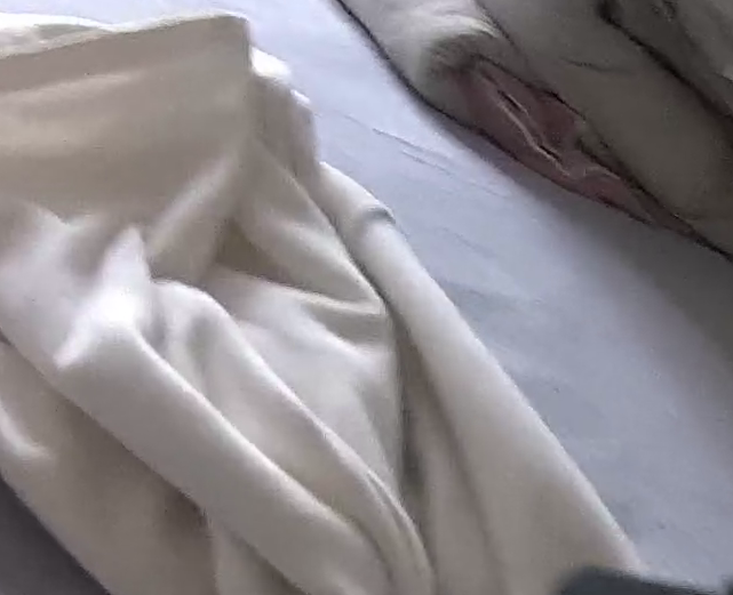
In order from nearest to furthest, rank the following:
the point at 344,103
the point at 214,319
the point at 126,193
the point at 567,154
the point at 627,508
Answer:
the point at 214,319 → the point at 126,193 → the point at 627,508 → the point at 344,103 → the point at 567,154

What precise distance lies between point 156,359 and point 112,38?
147 millimetres

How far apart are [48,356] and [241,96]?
0.13m

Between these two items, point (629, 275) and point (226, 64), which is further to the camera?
point (629, 275)

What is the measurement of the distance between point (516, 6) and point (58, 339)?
0.56 meters

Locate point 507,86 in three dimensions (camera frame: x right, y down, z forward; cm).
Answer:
(12.0, -18.3, 71.3)

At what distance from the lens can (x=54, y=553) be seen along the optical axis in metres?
0.20

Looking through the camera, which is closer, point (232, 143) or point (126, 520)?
point (126, 520)

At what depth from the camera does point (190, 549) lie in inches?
7.82

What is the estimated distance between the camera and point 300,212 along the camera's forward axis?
0.28 m

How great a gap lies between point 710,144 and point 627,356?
39.6cm

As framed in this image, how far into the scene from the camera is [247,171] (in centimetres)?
28.7

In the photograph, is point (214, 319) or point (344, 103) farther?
point (344, 103)

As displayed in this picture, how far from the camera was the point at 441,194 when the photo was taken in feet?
1.78

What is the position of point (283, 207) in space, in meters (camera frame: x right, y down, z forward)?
(-0.027, -0.030, 0.279)

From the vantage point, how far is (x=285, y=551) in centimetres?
18.5

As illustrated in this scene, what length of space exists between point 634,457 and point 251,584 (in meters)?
0.27

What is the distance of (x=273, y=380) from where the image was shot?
0.666ft

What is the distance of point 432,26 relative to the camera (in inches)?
27.61

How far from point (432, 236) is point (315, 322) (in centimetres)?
24.8

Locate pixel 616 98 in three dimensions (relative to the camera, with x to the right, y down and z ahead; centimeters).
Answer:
(21.7, -17.9, 71.3)

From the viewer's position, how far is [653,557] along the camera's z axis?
13.26 inches

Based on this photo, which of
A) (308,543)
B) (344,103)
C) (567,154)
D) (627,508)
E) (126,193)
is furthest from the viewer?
(567,154)
